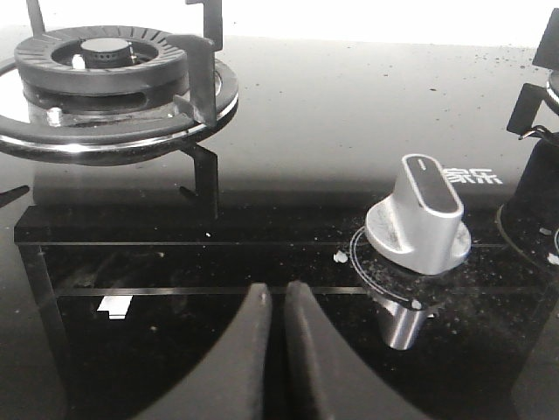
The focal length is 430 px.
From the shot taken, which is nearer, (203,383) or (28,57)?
(203,383)

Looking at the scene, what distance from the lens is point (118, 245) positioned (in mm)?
197

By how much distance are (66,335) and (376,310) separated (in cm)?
11.5

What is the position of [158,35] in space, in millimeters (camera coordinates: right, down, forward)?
(-99, -128, 354)

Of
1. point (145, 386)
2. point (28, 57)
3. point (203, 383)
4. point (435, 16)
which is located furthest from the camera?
point (435, 16)

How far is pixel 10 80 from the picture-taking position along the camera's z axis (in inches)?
12.71

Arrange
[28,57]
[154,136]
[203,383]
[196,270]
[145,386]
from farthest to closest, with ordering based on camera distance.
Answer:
[28,57], [154,136], [196,270], [145,386], [203,383]

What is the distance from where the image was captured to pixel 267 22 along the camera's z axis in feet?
1.88

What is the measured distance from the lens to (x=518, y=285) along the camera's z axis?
18.5 cm

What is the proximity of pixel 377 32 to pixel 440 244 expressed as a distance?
486 millimetres

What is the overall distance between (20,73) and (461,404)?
0.31 meters

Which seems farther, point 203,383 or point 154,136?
point 154,136

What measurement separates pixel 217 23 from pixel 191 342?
0.991ft

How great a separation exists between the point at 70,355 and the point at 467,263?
164 mm

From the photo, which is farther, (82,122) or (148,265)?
(82,122)

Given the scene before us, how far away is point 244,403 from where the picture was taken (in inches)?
2.38

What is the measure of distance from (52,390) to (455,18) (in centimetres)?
60.8

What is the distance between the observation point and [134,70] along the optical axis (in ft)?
0.92

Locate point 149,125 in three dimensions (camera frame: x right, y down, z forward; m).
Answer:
(-0.082, -0.042, 0.271)

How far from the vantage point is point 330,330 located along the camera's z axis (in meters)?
0.08

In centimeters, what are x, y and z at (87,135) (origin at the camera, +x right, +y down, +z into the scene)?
(-11.4, -3.4, 25.7)

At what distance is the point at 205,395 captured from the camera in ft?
0.20

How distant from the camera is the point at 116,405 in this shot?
13.4cm
